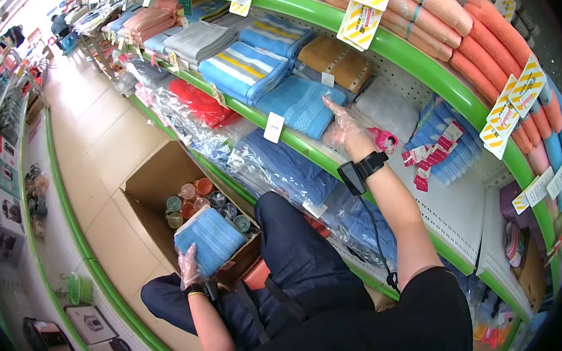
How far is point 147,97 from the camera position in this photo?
1117 millimetres

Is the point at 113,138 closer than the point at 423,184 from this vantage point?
No

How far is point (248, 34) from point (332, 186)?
0.56m

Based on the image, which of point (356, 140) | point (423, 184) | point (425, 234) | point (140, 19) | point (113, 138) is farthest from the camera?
point (113, 138)

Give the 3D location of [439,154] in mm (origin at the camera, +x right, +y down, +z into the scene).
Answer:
(409, -45, 416)

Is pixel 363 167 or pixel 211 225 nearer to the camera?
pixel 363 167

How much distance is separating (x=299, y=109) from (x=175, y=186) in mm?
756

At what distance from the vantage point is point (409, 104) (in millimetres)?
494

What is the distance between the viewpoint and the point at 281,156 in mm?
708

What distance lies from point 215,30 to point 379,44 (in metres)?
0.53

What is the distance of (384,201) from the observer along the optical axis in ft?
1.25

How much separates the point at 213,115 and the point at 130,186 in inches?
18.16

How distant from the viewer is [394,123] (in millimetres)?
486

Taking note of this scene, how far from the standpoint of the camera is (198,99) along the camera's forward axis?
0.77 meters

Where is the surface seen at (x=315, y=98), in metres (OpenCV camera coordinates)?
(0.088, -0.192, 0.488)

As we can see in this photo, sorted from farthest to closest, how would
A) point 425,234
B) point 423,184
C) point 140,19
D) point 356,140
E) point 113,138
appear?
point 113,138, point 140,19, point 423,184, point 356,140, point 425,234

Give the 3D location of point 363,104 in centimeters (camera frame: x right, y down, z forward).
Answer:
(22.4, -18.7, 50.1)

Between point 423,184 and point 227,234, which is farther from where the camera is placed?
point 227,234

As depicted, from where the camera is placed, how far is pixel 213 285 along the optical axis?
1.678 feet

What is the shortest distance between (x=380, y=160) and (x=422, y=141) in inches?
8.00

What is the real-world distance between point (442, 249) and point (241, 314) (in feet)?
1.86

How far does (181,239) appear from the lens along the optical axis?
587 mm

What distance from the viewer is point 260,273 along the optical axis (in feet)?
1.93
